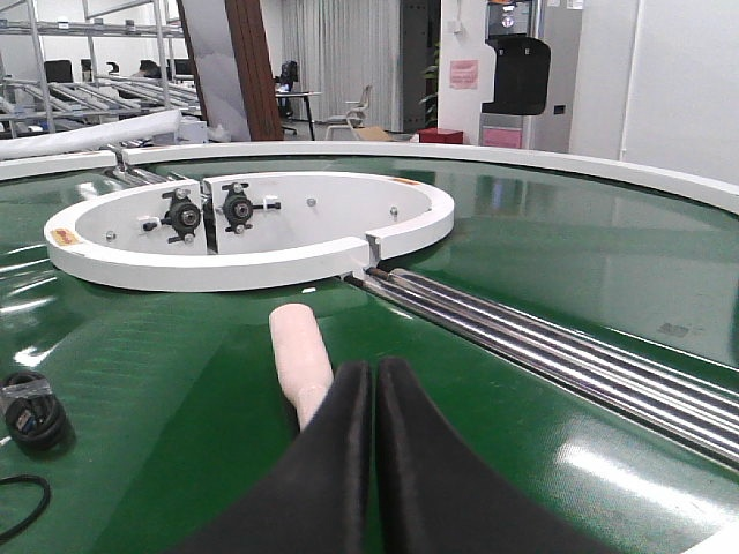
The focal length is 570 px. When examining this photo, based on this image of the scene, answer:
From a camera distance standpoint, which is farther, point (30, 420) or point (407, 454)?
point (30, 420)

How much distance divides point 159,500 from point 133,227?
0.747m

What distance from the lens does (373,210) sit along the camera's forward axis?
1163 millimetres

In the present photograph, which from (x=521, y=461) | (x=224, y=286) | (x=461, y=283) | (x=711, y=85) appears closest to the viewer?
(x=521, y=461)

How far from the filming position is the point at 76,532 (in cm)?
33.6

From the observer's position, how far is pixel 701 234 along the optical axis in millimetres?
883

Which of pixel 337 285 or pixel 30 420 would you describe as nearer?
pixel 30 420

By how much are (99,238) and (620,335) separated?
77.4 cm

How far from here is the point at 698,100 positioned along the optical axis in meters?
3.089

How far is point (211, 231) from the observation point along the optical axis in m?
1.167

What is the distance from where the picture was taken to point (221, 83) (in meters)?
2.230

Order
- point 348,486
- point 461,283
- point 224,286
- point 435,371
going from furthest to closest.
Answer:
point 461,283
point 224,286
point 435,371
point 348,486

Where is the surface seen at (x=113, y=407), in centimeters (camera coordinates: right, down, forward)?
(-20.2, 11.8, 45.7)

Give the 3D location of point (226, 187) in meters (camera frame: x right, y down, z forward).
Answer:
(-0.288, -0.146, 1.162)

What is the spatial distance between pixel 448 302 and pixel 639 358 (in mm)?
203

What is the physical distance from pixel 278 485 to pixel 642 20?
3.750m

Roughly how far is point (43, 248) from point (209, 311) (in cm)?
38.2

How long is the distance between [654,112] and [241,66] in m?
2.417

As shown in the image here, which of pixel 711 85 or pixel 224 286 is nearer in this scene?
pixel 224 286

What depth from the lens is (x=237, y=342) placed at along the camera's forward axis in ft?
1.837

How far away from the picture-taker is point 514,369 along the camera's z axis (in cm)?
50.4

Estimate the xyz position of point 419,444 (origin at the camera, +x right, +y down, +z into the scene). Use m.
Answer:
(0.008, 0.028, 0.086)

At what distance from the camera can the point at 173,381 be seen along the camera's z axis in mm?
493
